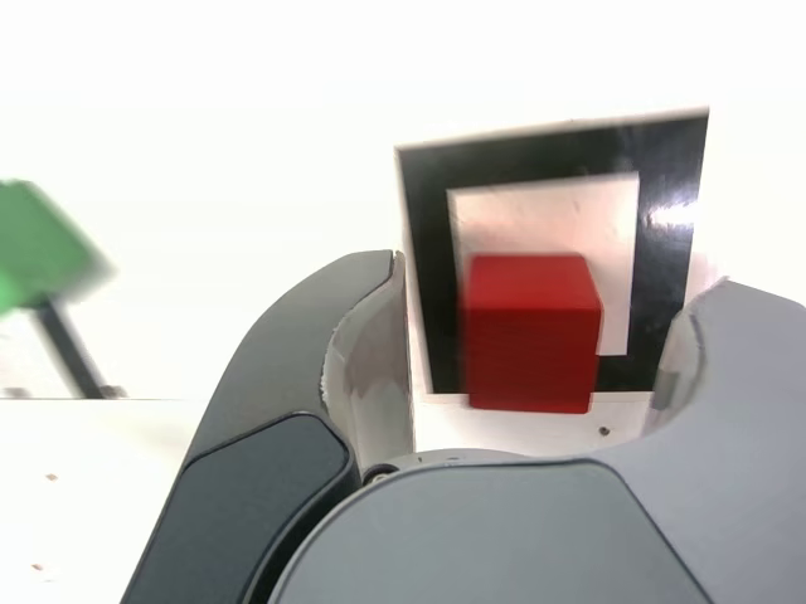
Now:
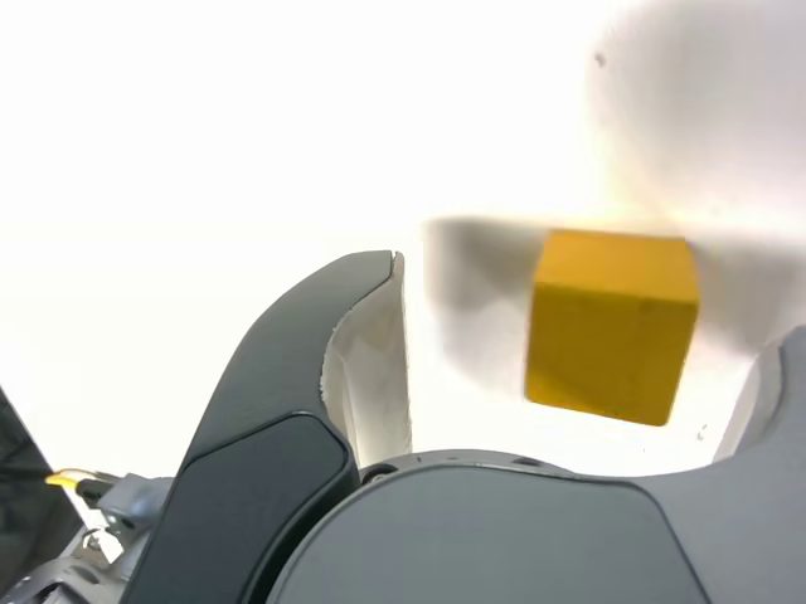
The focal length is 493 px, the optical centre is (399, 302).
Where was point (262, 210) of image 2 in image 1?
out of view
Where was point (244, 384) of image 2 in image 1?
on the gripper
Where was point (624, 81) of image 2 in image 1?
out of view
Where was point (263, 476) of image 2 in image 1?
on the gripper
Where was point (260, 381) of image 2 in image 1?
on the gripper
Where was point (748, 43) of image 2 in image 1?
out of view
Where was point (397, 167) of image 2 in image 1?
out of view
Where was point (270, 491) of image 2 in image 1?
on the gripper
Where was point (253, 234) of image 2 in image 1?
out of view
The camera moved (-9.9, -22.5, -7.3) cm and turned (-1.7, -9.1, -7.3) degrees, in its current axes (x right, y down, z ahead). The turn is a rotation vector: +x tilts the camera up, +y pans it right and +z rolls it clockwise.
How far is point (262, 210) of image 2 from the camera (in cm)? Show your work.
Match in image 1: out of view, so can't triangulate
Depth: about 19.4 cm
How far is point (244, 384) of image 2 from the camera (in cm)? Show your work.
Match in image 1: it moves with the camera, so can't triangulate
Depth: about 8.0 cm
